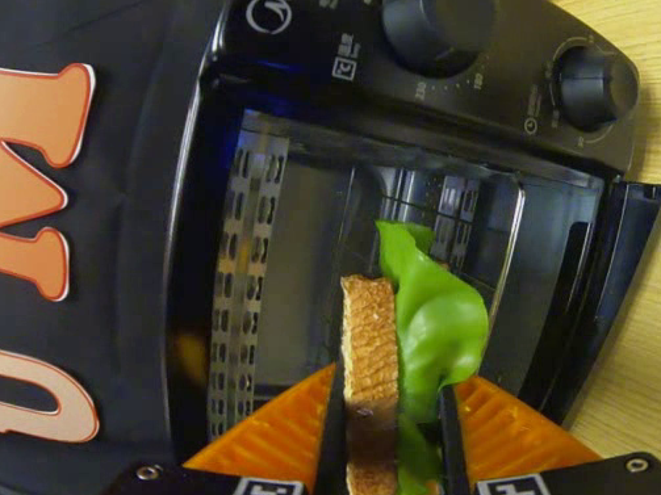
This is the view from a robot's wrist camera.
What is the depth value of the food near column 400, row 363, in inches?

5.0 inches.

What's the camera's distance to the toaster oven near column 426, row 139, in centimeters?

12.2 centimeters.

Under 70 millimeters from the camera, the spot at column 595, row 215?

No.

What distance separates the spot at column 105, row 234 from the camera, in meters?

0.542 meters.

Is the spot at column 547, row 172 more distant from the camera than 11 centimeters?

Yes.

